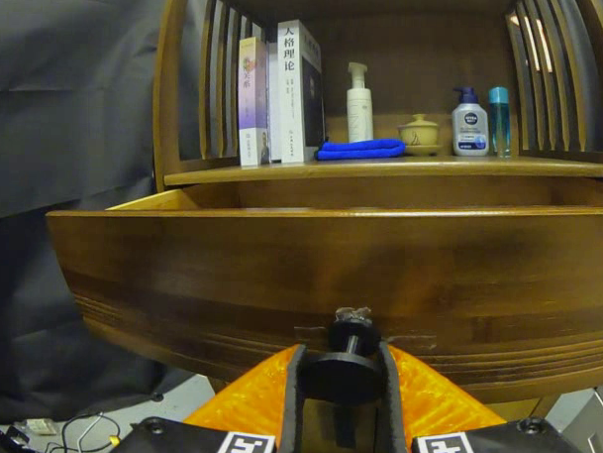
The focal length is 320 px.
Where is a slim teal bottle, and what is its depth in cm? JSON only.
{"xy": [497, 122], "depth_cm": 50.3}
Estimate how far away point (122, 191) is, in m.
0.75
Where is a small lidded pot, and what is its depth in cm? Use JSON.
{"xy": [418, 134], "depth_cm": 52.6}
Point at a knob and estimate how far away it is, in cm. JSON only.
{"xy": [347, 364], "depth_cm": 11.7}
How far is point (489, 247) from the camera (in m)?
0.14
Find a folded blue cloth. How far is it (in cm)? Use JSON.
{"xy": [361, 148], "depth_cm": 48.6}
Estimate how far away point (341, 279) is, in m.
0.15
